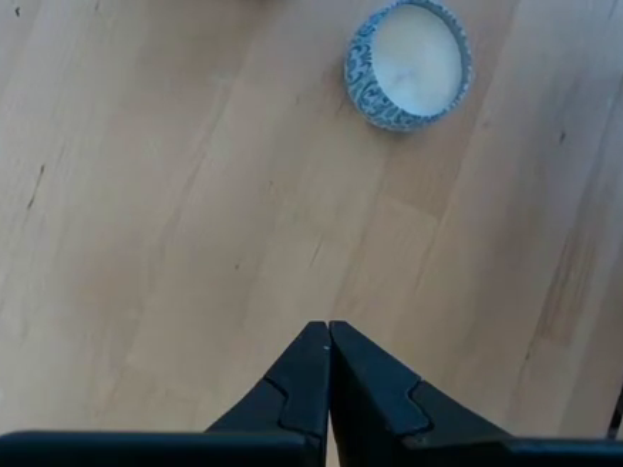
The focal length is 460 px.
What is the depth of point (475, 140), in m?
0.278
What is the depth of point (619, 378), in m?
0.322
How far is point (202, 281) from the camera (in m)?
0.237
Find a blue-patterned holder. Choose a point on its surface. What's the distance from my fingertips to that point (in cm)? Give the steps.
Where the fingertips would meet: pixel (324, 341), depth ≈ 11.0 cm
Blue-patterned holder: pixel (383, 113), depth ≈ 23.2 cm
Forward = object depth - fingertip depth = 23.2 - 11.0 = 12.2 cm
Right of the fingertips ≈ 4.1 cm
Down from the fingertips ≈ -9.4 cm
Total distance = √(forward² + right² + down²) = √(12.2² + 4.1² + (-9.4)²) = 15.9 cm
